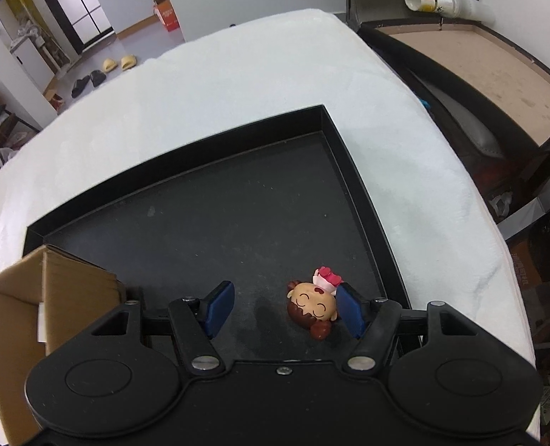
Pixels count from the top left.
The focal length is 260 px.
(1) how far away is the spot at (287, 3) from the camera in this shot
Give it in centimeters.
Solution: roughly 102.3 cm
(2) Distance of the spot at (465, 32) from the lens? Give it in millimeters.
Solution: roughly 376 mm
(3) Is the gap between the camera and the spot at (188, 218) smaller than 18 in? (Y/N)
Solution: Y
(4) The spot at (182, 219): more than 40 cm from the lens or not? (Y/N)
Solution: N
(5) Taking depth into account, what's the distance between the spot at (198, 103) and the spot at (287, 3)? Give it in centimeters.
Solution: roughly 122.9 cm
